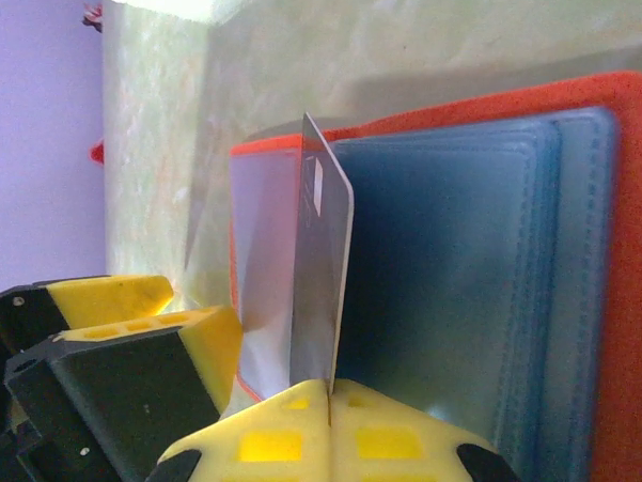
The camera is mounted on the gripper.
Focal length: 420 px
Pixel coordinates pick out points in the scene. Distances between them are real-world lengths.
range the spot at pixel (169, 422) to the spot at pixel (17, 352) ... 3.7 inches
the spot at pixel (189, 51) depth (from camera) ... 9.0 inches
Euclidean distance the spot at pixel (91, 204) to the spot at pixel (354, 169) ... 22.1 inches
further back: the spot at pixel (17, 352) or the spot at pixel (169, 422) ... the spot at pixel (17, 352)
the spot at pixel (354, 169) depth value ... 4.3 inches
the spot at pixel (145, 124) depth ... 12.3 inches
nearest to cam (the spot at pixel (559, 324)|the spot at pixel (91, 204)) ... the spot at pixel (559, 324)
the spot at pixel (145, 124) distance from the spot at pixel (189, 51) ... 4.2 inches
